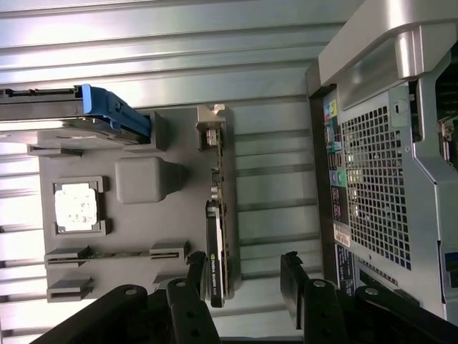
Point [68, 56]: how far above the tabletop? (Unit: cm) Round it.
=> 0 cm
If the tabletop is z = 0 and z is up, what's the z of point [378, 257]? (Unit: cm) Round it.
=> 10 cm
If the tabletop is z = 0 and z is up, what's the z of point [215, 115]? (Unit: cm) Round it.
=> 13 cm
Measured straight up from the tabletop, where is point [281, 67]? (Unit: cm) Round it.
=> 0 cm
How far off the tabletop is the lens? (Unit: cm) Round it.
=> 32 cm
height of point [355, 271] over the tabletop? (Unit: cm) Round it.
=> 2 cm
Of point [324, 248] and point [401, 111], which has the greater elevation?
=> Point [401, 111]
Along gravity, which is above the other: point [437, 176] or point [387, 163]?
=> Point [437, 176]
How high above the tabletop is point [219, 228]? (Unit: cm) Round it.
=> 8 cm
